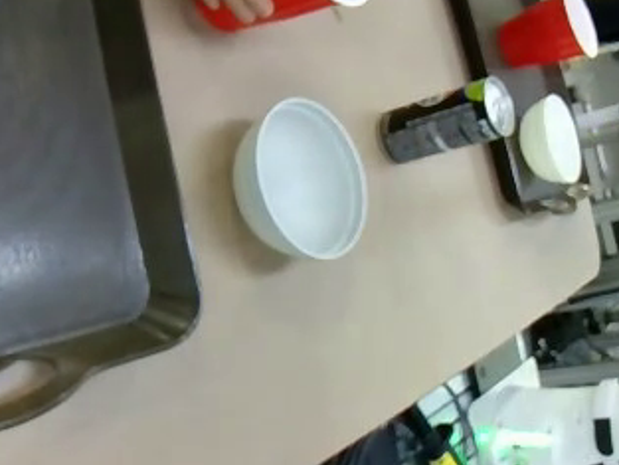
Prompt: Roughly how much farther back than pixel (220, 374) is pixel (327, 95) (inches)?
Response: Approx. 5.7 in

Prompt: Which is closer to the camera if you compare pixel (121, 210) and pixel (360, 72)?
Response: Pixel (121, 210)

Prompt: distance from camera to the mid-desk can seen at (447, 121) (inches)?
Response: Approx. 23.1 in

Prompt: Please report the distance between the lens and pixel (319, 234). Use inches.
Response: Approx. 20.6 in

Prompt: Tell me if pixel (404, 92) is nearer to the camera than 10 in. Yes or no?
Response: No

Prompt: Say the depth of pixel (103, 380). Use inches.
Response: Approx. 15.6 in

Prompt: I want to know how far pixel (103, 380) is from pixel (121, 210). Use inches.
Response: Approx. 4.1 in

